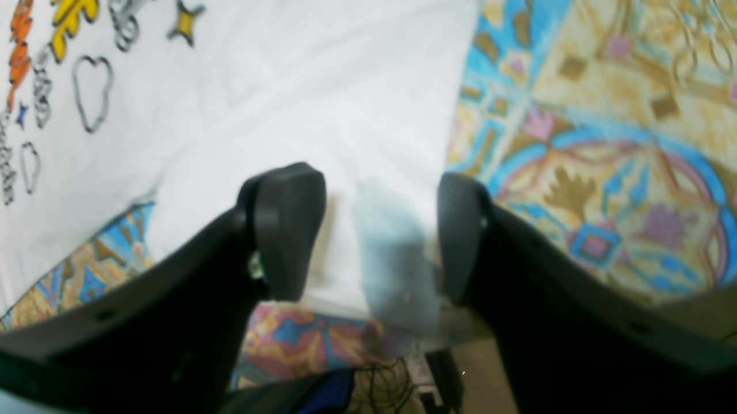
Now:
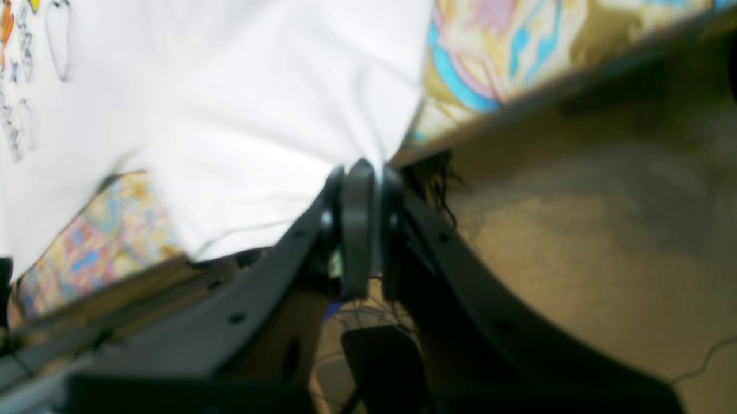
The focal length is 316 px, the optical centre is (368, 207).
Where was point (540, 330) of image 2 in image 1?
on the gripper
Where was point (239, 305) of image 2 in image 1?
on the gripper
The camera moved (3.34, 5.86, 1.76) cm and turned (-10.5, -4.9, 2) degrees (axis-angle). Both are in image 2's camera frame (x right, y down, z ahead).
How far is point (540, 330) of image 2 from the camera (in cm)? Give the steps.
Same point in image 1: it moves with the camera, so can't triangulate
Depth: about 5.5 cm
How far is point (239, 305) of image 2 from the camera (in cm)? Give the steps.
Same point in image 1: it moves with the camera, so can't triangulate
Depth: about 6.2 cm
